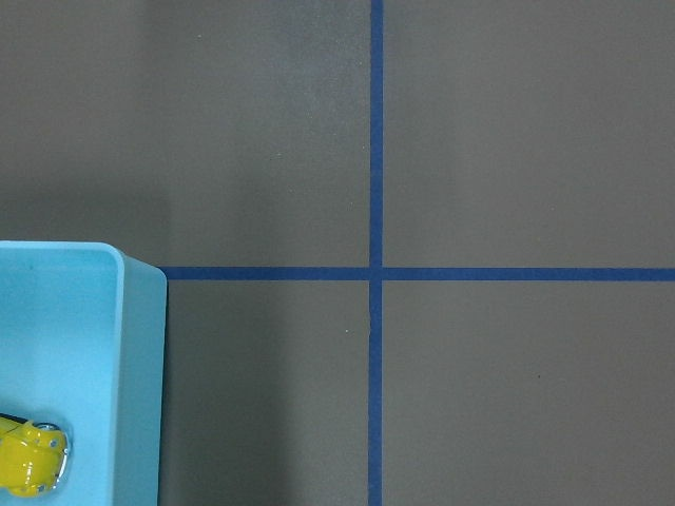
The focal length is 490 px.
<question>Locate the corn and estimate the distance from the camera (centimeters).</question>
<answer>can't see any corn</answer>
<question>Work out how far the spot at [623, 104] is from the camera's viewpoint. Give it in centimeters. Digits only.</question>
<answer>40</answer>
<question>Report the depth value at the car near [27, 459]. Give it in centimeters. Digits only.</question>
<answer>34</answer>
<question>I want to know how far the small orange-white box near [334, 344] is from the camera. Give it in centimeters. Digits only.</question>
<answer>small orange-white box not visible</answer>
